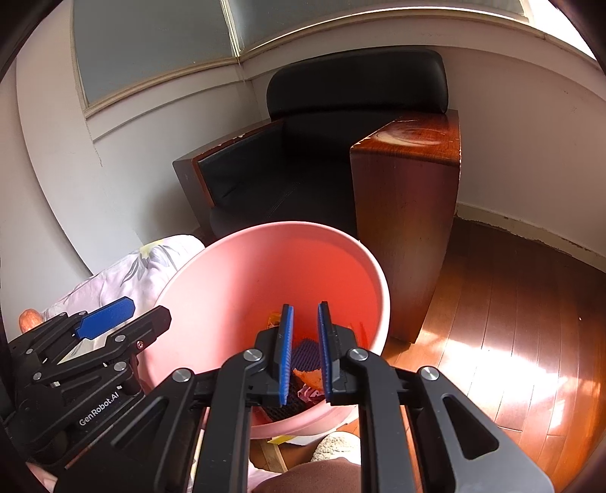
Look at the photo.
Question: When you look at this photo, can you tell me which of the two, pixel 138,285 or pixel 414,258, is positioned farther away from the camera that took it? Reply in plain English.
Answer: As for pixel 138,285 and pixel 414,258, the farther away is pixel 414,258.

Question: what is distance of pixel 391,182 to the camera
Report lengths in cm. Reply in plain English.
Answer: The picture puts pixel 391,182 at a depth of 34 centimeters.

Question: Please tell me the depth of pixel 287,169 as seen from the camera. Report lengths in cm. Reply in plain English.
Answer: Pixel 287,169 is at a depth of 88 centimeters.

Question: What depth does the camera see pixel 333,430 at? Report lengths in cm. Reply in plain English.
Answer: From the viewpoint of this photo, pixel 333,430 is 44 centimeters away.

